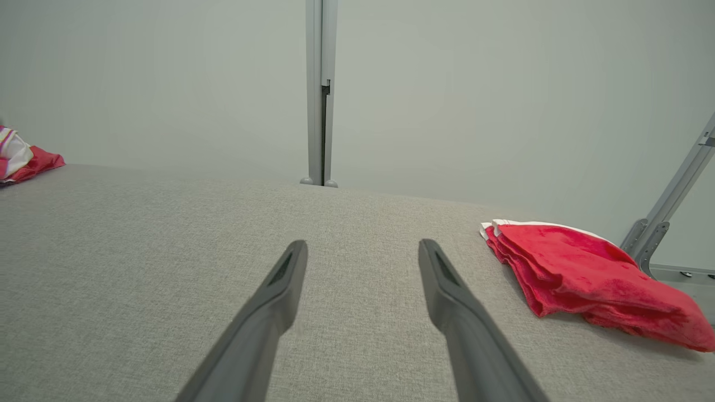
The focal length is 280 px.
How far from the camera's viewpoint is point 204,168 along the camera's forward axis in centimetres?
82.0

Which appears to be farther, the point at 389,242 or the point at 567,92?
the point at 567,92

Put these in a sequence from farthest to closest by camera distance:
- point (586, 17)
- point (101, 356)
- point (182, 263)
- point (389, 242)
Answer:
point (586, 17), point (389, 242), point (182, 263), point (101, 356)

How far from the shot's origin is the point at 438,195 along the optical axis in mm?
815

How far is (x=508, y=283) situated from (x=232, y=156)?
781 mm

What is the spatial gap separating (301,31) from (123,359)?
70.5 cm

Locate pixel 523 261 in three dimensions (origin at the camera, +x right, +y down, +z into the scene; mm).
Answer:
(167, 37, 276)

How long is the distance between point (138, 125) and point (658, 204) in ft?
5.02

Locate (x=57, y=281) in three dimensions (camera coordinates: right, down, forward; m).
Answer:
(-0.259, 0.049, 0.225)

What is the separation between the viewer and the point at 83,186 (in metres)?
0.39

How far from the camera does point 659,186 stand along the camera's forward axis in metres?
0.74

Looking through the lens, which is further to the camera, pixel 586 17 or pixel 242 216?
pixel 586 17

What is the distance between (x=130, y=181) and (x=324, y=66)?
0.49 m

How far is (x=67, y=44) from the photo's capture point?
673mm

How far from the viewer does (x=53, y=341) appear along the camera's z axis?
18.3cm

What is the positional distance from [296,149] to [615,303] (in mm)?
732

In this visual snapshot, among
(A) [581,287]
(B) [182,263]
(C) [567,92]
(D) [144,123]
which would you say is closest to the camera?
(A) [581,287]

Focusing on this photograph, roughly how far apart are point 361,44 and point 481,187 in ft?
1.62

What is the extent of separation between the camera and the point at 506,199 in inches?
31.68

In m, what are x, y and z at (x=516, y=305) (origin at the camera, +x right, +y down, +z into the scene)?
(0.150, 0.077, 0.259)

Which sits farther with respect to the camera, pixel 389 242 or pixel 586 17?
pixel 586 17

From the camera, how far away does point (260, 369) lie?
0.06 m

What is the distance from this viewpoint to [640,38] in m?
0.58
